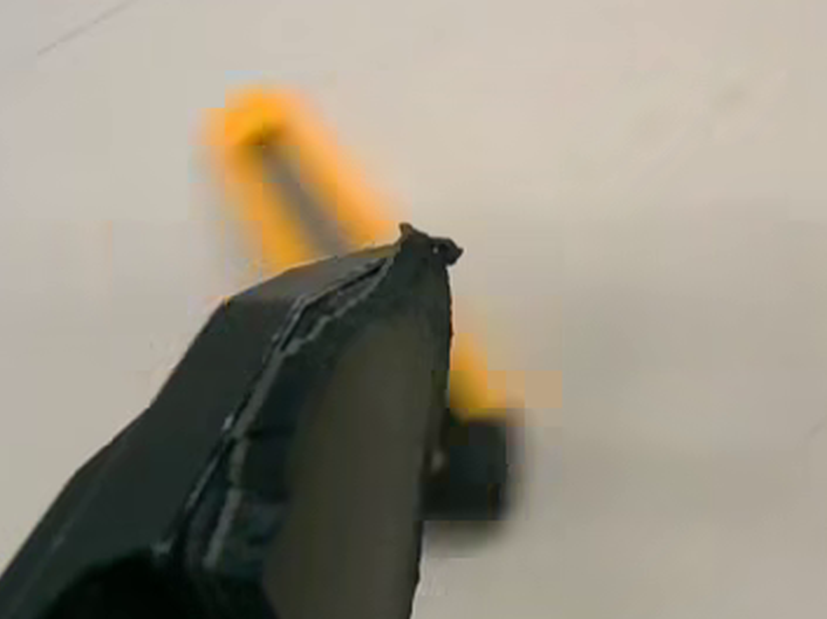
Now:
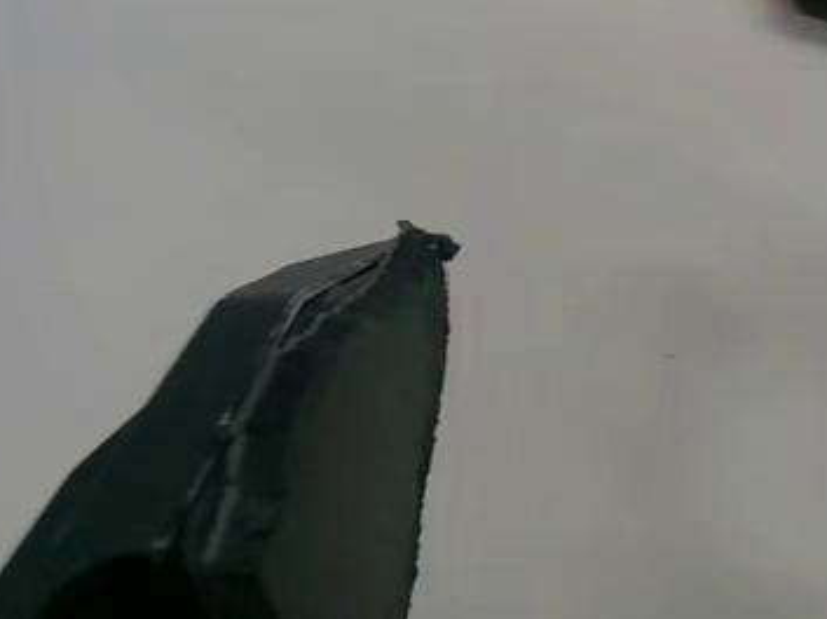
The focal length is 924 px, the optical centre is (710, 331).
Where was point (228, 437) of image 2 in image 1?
on the gripper
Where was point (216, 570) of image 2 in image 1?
on the gripper
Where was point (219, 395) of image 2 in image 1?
on the gripper
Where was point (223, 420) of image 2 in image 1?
on the gripper
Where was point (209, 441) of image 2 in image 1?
on the gripper
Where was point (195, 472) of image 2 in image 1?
on the gripper
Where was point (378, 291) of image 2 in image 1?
on the gripper
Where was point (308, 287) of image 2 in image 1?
on the gripper
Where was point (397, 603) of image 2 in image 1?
on the gripper
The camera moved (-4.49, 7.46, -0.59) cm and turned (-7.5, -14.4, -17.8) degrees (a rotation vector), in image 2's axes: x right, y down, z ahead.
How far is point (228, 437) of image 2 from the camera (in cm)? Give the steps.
In image 1: it moves with the camera, so can't triangulate
Depth ≈ 5.8 cm
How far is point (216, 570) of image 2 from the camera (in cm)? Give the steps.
In image 1: it moves with the camera, so can't triangulate
Depth ≈ 5.3 cm
